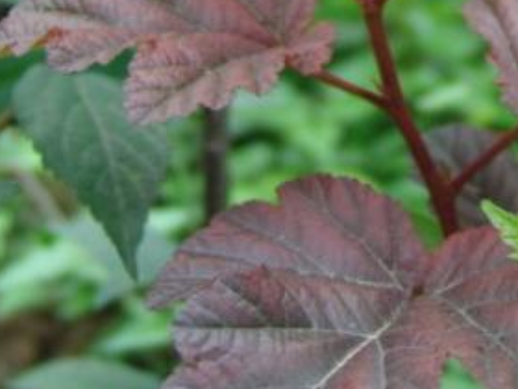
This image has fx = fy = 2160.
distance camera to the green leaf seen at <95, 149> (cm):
46.2
